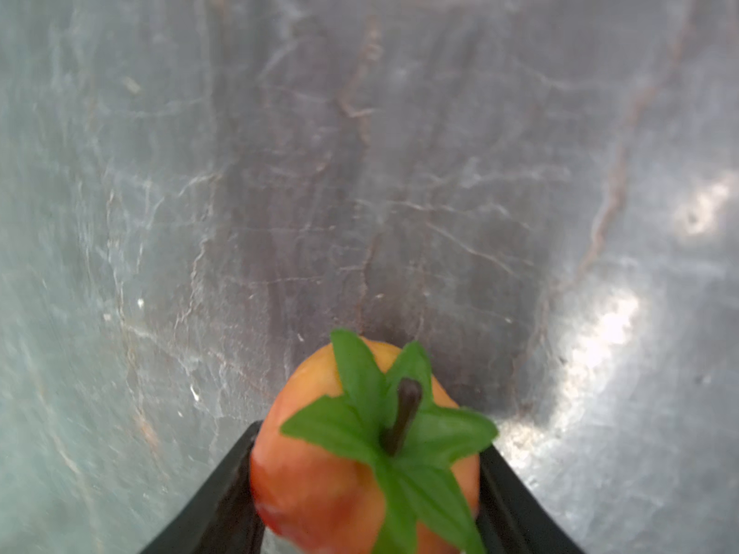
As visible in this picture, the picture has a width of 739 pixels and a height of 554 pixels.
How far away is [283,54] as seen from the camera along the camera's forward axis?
8.9 centimetres

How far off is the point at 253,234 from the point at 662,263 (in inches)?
4.62

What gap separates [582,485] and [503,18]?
12.2 cm

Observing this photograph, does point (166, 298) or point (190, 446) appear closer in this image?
point (166, 298)

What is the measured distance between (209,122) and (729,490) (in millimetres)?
180

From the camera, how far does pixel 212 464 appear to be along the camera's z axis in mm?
162

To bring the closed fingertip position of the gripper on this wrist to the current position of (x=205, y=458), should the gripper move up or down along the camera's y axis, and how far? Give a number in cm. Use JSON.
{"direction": "down", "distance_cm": 4.1}

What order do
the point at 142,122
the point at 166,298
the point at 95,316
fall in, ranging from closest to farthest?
the point at 142,122, the point at 166,298, the point at 95,316

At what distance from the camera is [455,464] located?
70 mm

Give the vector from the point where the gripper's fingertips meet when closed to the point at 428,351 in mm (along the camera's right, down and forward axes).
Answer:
(22, -25, 5)

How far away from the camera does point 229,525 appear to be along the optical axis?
0.245ft

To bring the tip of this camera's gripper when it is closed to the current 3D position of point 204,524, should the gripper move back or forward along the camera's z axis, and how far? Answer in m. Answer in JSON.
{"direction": "back", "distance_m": 0.032}

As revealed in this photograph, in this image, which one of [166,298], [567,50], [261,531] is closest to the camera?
[567,50]

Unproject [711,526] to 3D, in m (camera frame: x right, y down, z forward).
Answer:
(0.092, 0.063, 0.088)

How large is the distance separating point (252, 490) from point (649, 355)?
0.10 metres

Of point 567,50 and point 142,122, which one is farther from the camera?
point 142,122

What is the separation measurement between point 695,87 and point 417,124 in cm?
5.7

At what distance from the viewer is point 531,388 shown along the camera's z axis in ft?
0.30

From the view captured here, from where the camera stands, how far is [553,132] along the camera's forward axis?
2.89 inches

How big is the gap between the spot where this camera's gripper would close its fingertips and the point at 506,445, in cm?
4.7

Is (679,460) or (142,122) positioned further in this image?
(142,122)

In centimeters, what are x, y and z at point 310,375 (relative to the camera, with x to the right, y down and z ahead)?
(-1.5, 2.3, 7.8)

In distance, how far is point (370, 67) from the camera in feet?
0.27

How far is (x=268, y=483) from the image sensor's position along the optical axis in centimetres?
7.0

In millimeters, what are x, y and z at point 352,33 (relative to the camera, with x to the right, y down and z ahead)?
(-5, -62, 81)

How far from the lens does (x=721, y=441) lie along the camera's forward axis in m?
0.08

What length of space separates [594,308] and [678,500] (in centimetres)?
5.6
